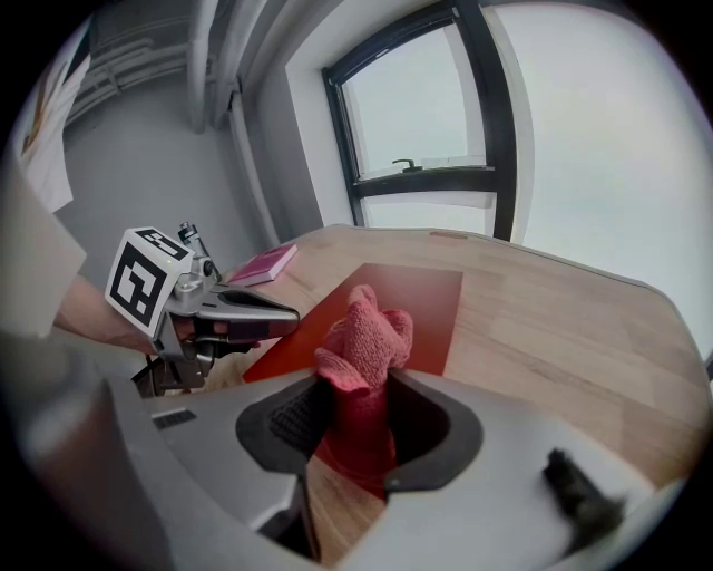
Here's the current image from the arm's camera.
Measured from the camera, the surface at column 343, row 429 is 3.3 inches away.
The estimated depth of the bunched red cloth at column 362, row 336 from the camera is 3.6 inches.
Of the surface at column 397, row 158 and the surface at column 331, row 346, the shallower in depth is the surface at column 331, row 346.
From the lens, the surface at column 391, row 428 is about 3.5 inches away.
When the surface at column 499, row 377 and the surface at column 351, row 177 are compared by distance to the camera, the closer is the surface at column 499, row 377.
